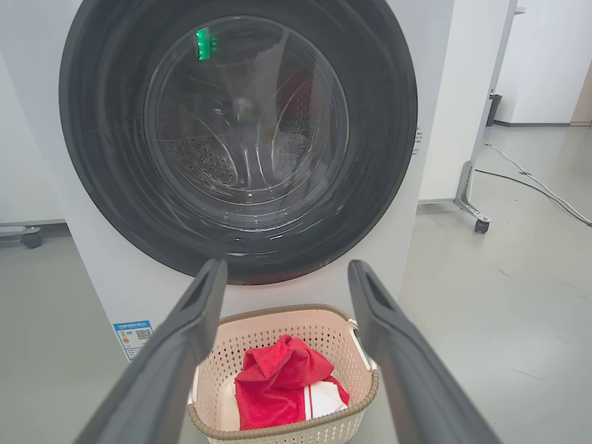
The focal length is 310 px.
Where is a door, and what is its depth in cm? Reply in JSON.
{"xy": [243, 143], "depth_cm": 47.2}
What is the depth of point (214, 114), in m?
0.442
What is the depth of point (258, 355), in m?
0.415
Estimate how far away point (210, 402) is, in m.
0.454
